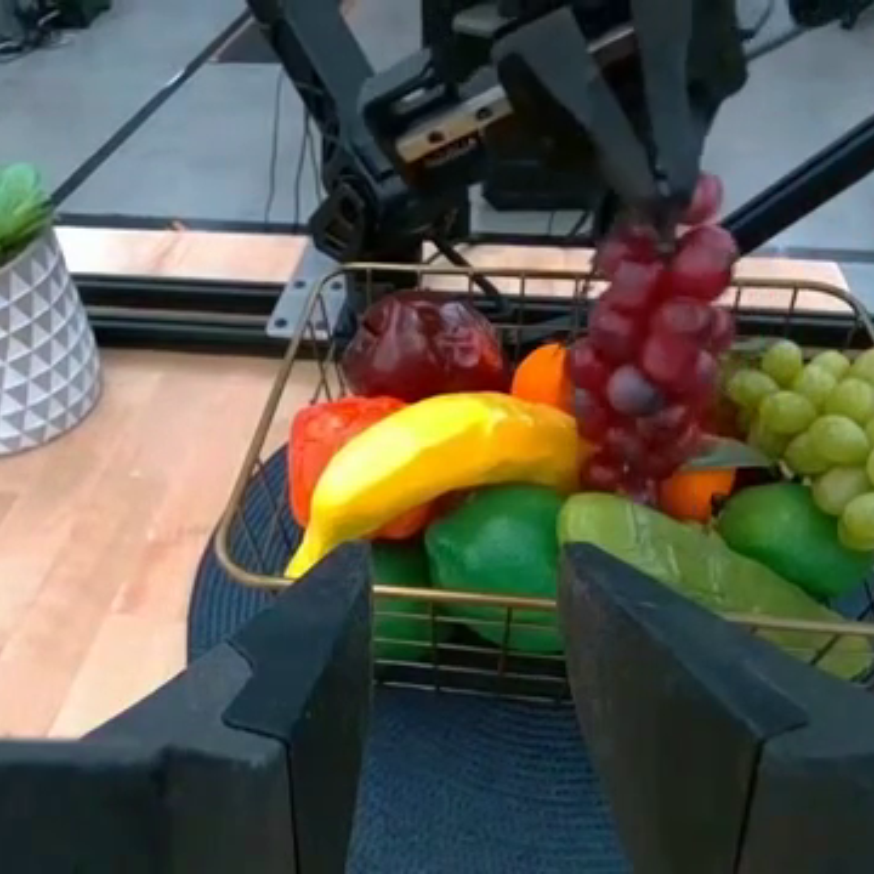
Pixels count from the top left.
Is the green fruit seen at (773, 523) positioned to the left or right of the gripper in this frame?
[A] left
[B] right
B
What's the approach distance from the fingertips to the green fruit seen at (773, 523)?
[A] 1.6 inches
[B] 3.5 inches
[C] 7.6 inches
C
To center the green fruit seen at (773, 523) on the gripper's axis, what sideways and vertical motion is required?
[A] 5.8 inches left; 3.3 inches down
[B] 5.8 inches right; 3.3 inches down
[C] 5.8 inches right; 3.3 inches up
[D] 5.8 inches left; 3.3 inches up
B
